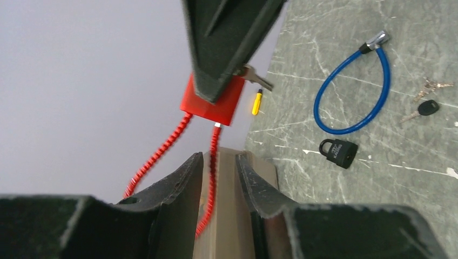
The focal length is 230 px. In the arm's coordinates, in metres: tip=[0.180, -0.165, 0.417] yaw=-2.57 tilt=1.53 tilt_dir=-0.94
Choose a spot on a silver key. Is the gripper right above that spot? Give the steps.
Silver key: pixel (248, 75)
Spot straight below the gripper: (446, 236)
Gap right in the picture ~ 0.038 m, after correcting for the viewing angle (in raw pixels, the point is left of the landing spot)
Gap up in the picture ~ 0.039 m
Picture right, in the arm's axes = (cos(yaw), sin(yaw)) = (cos(-2.57), sin(-2.57)) = (-0.841, -0.541)
Picture up, in the arm's axes = (-sin(yaw), cos(yaw)) = (0.541, -0.841)
Move = gap right * picture right + gap up * picture up = 0.038 * (-0.841, -0.541) + 0.039 * (0.541, -0.841) = (-0.011, -0.053) m
Goal = tip + move = (0.180, -0.165) + (-0.011, -0.053) = (0.169, -0.218) m
Length of the move = sqrt((-0.011)**2 + (-0.053)**2) = 0.054 m
Lined up (within 0.02 m)? 0.054 >= 0.02, so no
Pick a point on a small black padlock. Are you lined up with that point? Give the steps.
Small black padlock: pixel (341, 154)
Spot straight below the gripper: (446, 236)
Gap right in the picture ~ -0.102 m
Gap up in the picture ~ 0.175 m
Picture right, in the arm's axes = (cos(yaw), sin(yaw)) = (cos(-2.57), sin(-2.57)) = (-0.841, -0.541)
Picture up, in the arm's axes = (-sin(yaw), cos(yaw)) = (0.541, -0.841)
Move = gap right * picture right + gap up * picture up = -0.102 * (-0.841, -0.541) + 0.175 * (0.541, -0.841) = (0.180, -0.092) m
Goal = tip + move = (0.180, -0.165) + (0.180, -0.092) = (0.360, -0.257) m
Length of the move = sqrt(0.180**2 + (-0.092)**2) = 0.202 m
Lined up (within 0.02 m)? 0.202 >= 0.02, so no
